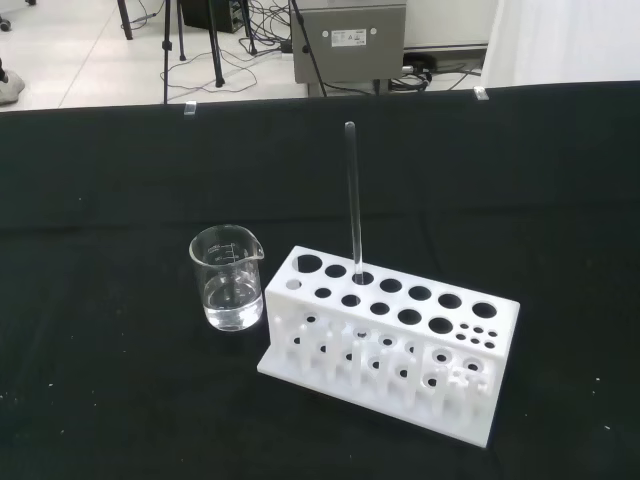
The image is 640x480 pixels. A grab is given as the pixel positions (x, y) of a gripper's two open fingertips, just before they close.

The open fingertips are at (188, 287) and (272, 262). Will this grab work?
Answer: Yes

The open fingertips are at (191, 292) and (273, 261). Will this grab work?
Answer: Yes

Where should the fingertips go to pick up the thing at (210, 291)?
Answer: [[185, 274], [271, 258]]

